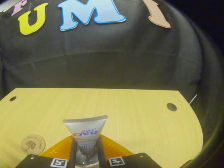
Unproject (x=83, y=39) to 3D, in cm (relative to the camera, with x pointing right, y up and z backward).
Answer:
(-11.9, 24.8, -40.1)

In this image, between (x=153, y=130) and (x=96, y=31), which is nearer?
(x=153, y=130)

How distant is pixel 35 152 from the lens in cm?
11.8

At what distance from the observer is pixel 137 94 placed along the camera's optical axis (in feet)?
1.338

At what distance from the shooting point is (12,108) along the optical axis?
9.49 inches

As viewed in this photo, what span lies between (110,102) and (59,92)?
250mm

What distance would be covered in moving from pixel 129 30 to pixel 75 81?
410mm

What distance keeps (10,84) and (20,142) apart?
2.819 feet

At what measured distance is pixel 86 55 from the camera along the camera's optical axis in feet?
1.422

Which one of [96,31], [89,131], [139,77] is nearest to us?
[89,131]

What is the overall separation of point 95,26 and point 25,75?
621mm

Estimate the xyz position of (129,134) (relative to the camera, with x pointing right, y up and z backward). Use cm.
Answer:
(5.7, -15.0, -22.4)

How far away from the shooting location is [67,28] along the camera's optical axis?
37.5cm

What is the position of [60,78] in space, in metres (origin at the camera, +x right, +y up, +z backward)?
(-0.288, 0.044, -0.487)

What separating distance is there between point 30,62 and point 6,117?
44.7 centimetres

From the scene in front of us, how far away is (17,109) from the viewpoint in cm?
24.7

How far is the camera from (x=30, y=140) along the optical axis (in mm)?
145

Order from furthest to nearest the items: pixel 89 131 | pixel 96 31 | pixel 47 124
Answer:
pixel 96 31
pixel 47 124
pixel 89 131

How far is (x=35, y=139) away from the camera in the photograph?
0.156 metres

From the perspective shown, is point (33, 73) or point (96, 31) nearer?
point (96, 31)

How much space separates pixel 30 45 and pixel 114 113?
678 mm

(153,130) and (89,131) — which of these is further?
(153,130)

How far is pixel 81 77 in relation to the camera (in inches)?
18.85
